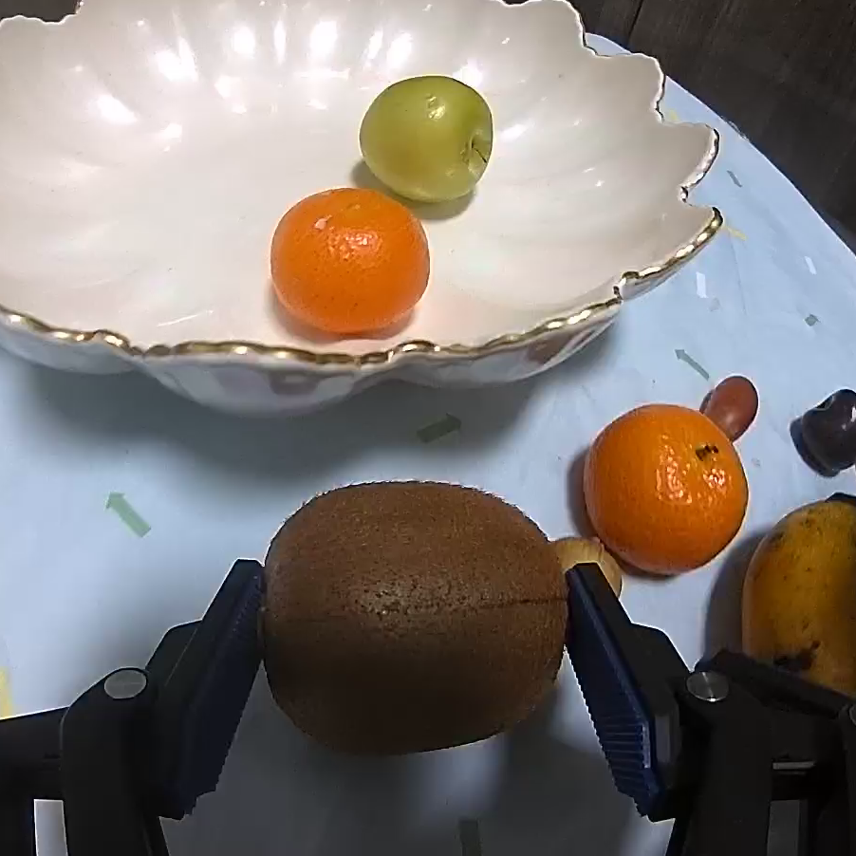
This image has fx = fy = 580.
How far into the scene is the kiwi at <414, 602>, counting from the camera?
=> 8.9 centimeters
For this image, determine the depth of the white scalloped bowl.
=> 19.1 centimeters
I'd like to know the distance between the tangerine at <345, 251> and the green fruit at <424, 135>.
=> 6.4 centimeters
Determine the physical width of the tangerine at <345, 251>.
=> 4.4 centimeters
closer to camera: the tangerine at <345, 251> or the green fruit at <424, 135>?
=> the tangerine
